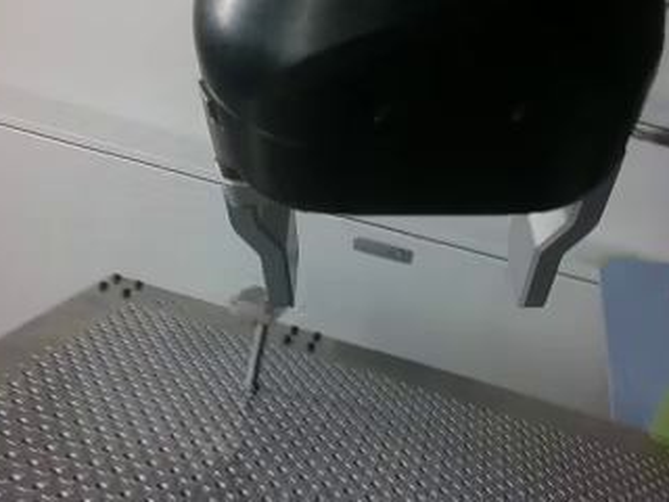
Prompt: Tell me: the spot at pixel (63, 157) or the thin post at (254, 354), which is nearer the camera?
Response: The closer one is the thin post at (254, 354).

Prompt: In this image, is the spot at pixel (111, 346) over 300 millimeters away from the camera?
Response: yes

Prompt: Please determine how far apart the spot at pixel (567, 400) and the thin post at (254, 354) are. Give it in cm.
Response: Estimated: 82.7 centimeters.

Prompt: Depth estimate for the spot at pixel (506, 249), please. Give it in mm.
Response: Its depth is about 1188 millimeters.

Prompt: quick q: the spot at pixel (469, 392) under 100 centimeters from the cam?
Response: yes

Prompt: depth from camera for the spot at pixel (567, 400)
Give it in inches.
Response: Looks like 48.7 inches.

